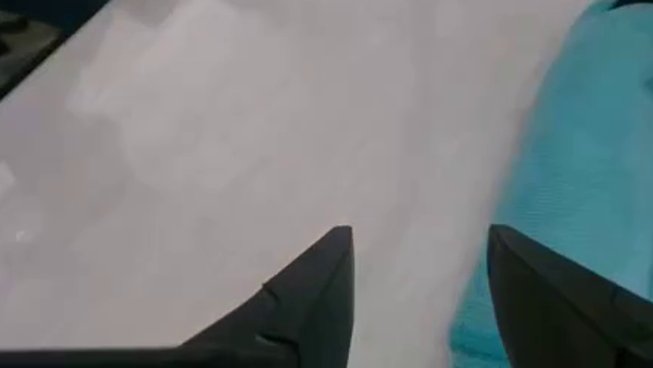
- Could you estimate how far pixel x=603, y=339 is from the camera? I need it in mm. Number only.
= 59
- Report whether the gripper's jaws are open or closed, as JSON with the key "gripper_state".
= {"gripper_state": "open"}
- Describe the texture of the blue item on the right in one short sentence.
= It has a soft, fabric-like surface with fine ribbing.
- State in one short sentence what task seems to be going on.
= The gripper seems to be handling or reaching for a piece of blue fabric on a pale surface.
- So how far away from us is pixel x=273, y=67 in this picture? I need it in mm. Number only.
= 263
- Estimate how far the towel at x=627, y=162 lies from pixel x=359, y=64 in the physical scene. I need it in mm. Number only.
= 141
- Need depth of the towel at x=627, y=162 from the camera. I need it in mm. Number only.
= 166
